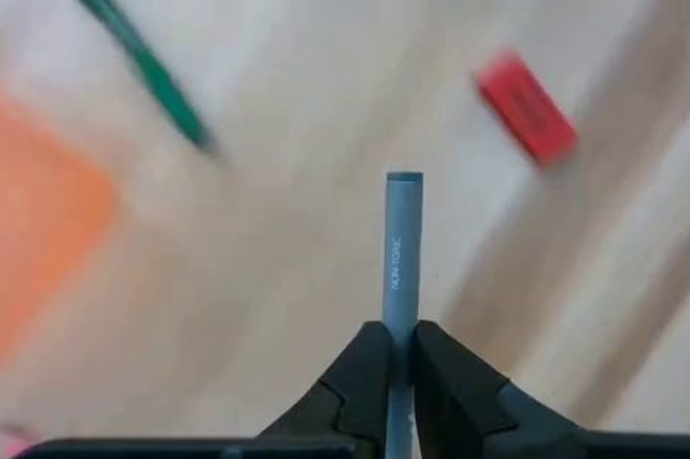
The grey-blue stick located at (404, 182) or the small red block eraser: which one is farther away from the camera? Tell me briefly.
Answer: Looks like the small red block eraser.
Please tell me how long the small red block eraser is. Tell me briefly.
Answer: Approximately 5.4 cm.
How wide is the small red block eraser where the fingers would close on it? Tell me briefly.
Answer: Looks like 2.3 cm.
